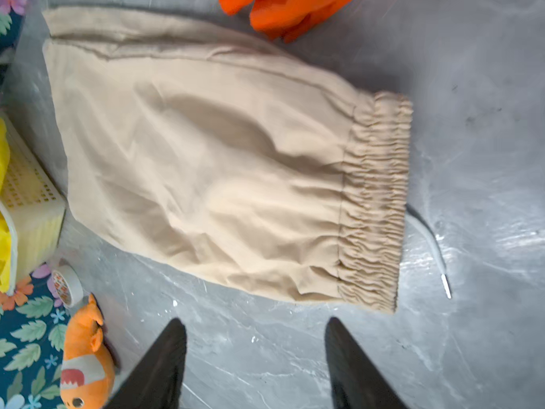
**Should a hand pushing the white drawstring toward the gripper rest on its left side, camera's view?
Options: yes | no**
no

**For a person standing where the camera is and facing the same way, which hand, right or left, is nearer to the white drawstring?
Options: right | left**
right

